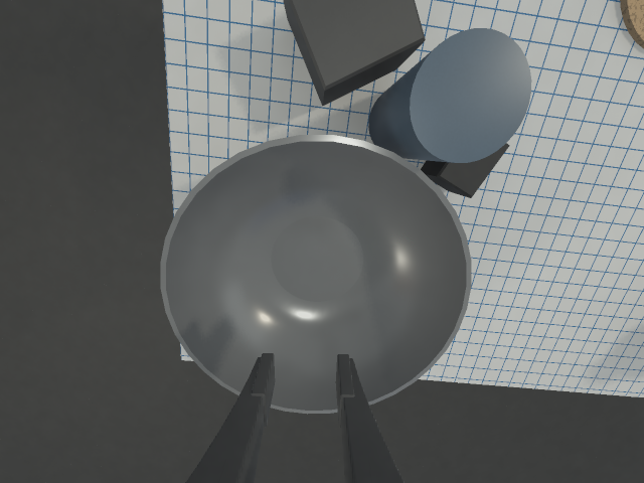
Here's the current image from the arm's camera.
In this photo, of the block at (462, 173) and the spot at pixel (393, 288), the more distant one is the spot at pixel (393, 288).
A straight line from the block at (462, 173) to the cylinder at (456, 100) would be 7.2 centimeters long.
Between the cube at (352, 40) and the bowl at (316, 270), the distance is 14.9 centimeters.
A string stretched from the spot at pixel (111, 289) to the spot at pixel (393, 288) would measure 148.2 centimeters.
The depth at the cylinder at (456, 100) is 10.5 centimeters.
The image puts the cube at (352, 40) at a depth of 12.8 centimeters.
The spot at pixel (537, 451) and the spot at pixel (352, 388) sit about 236.7 centimeters from each other.
